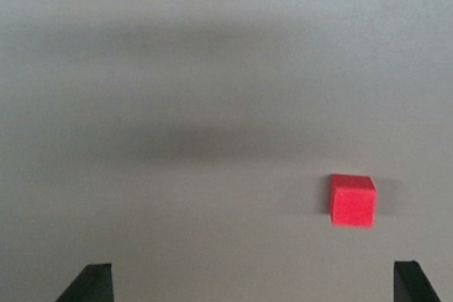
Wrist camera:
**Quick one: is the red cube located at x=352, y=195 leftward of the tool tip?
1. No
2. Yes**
1

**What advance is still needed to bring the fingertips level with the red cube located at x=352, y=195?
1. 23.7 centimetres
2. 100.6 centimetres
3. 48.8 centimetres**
1

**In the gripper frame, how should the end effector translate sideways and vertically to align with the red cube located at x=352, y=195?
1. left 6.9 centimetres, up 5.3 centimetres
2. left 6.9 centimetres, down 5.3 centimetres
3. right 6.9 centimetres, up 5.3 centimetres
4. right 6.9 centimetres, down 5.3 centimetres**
4

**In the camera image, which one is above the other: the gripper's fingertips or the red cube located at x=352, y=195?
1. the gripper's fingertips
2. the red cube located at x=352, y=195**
2

